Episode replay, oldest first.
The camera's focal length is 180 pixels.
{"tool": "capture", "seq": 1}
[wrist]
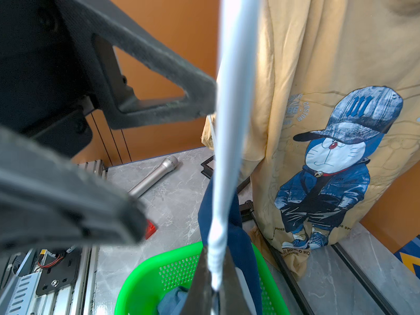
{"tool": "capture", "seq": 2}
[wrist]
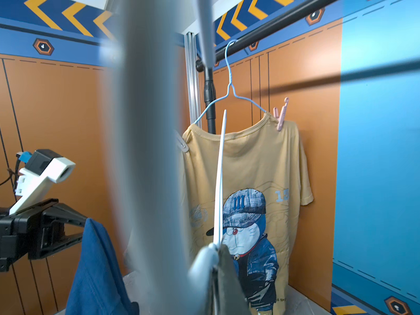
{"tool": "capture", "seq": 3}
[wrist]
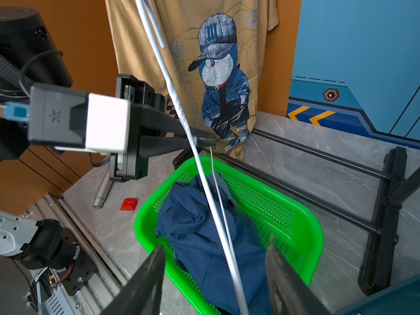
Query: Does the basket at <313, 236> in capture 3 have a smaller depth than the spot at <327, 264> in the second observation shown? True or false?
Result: True.
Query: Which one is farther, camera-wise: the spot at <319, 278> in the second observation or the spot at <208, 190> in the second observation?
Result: spot at <319, 278> in the second observation
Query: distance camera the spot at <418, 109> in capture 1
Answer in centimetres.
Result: 26.3
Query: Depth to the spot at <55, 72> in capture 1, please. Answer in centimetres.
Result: 8.8
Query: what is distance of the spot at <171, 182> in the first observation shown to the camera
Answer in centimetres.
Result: 62.4
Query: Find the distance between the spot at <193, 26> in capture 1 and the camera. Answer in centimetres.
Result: 55.3
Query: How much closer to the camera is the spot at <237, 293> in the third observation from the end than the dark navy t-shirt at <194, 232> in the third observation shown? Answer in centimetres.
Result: 31.4
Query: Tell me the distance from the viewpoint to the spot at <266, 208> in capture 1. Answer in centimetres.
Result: 34.4
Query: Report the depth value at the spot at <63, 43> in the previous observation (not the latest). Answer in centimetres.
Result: 57.3
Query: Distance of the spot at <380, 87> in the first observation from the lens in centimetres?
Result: 23.8
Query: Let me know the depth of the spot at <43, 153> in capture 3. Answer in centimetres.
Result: 64.4
